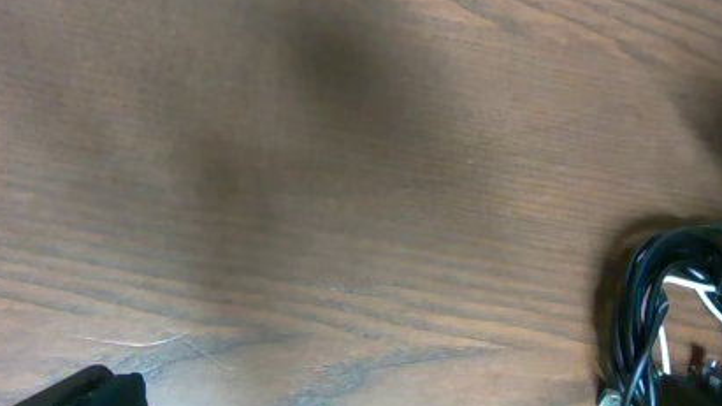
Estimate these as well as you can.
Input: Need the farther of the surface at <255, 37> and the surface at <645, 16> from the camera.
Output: surface at <645, 16>
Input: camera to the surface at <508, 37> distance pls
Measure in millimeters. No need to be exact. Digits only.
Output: 329
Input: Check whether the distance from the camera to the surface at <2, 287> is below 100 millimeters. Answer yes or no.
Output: no
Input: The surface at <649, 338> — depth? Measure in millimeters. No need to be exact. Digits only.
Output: 285
